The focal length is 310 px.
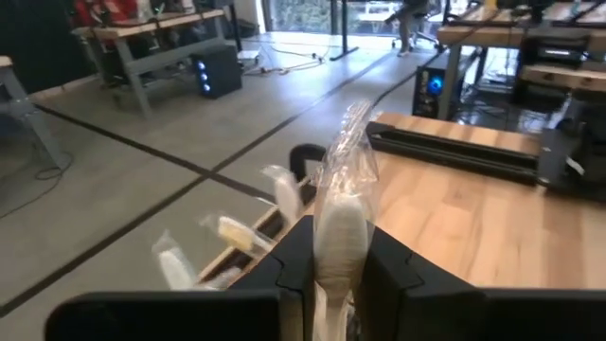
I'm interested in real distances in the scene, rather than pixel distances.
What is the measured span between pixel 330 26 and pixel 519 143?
4.60 metres

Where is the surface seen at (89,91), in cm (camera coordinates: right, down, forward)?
(-289.6, -110.1, 407.6)

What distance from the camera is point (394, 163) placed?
57.5 cm

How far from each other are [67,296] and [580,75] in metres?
1.89

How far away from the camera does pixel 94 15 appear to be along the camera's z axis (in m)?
2.98

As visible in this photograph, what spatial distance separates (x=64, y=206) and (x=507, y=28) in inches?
107.61

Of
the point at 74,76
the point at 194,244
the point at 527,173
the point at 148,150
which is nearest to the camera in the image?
the point at 527,173

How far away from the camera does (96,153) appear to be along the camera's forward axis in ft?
8.46

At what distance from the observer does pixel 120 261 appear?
1558mm

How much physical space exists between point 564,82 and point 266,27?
5.74m

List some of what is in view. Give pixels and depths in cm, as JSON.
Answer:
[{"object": "plastic-wrapped toothbrush", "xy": [343, 223], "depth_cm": 7.3}]

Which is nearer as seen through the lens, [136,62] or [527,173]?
[527,173]

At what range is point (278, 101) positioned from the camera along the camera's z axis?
3.17 metres

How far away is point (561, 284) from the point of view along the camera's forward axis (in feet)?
1.12

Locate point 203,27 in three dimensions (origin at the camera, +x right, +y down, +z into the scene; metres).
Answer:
(-1.186, -1.693, 3.546)

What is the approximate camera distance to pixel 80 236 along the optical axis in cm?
175.3

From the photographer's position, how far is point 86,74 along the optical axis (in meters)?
4.17

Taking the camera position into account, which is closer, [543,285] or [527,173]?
[543,285]
